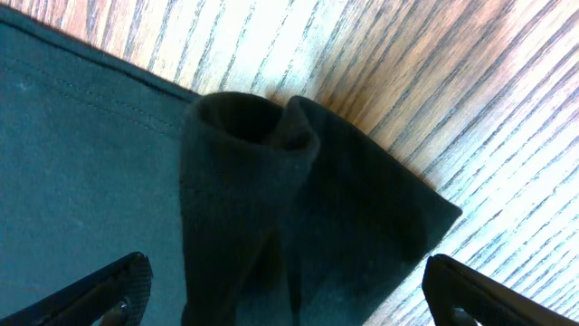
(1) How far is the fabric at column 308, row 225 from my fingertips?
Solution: roughly 3.2 cm
